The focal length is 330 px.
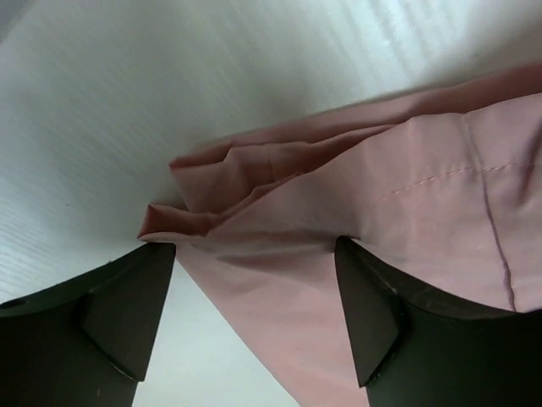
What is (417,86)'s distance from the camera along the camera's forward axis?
109mm

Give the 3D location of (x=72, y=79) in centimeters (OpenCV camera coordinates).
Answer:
(-5.8, -3.8, 9.9)

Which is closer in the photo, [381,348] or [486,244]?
[381,348]

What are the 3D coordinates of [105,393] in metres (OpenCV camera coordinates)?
(-0.044, 0.051, 0.090)

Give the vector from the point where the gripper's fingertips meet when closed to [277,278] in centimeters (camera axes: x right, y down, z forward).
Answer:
(1.2, 1.8, 1.3)

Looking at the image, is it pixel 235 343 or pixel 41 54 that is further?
pixel 235 343

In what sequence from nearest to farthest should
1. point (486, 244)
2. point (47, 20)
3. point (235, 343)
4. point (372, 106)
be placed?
point (47, 20) → point (372, 106) → point (486, 244) → point (235, 343)

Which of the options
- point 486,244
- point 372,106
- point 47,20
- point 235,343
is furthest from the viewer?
point 235,343

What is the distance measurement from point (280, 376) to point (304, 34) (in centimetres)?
21.9

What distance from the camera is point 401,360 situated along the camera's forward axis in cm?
7.6

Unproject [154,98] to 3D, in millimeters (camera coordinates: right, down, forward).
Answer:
(-35, -34, 105)

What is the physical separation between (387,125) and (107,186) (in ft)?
0.351

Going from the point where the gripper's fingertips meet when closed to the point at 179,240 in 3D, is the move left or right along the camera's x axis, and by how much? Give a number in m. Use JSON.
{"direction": "left", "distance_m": 0.030}

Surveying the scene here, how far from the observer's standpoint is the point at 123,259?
11.4cm

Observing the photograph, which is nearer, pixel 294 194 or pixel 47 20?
pixel 47 20

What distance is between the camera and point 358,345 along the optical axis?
0.112m

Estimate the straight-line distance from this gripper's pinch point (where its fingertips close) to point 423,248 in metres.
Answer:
0.080

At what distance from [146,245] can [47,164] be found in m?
0.046

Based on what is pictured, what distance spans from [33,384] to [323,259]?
0.116 m

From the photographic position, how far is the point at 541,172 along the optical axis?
130 millimetres

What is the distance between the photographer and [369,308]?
0.325 ft

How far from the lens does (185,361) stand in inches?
9.27

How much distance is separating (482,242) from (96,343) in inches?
6.41

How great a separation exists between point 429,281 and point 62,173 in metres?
0.175

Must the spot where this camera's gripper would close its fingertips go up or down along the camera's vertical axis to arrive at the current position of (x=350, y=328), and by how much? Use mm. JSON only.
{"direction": "down", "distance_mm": 29}

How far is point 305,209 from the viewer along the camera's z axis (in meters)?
0.133

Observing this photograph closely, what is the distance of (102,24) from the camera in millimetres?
90
